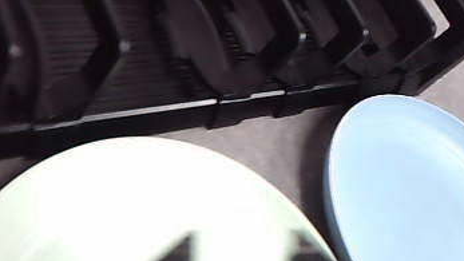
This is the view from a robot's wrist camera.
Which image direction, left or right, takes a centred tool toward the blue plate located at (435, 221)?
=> right
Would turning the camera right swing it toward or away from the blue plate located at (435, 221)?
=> toward
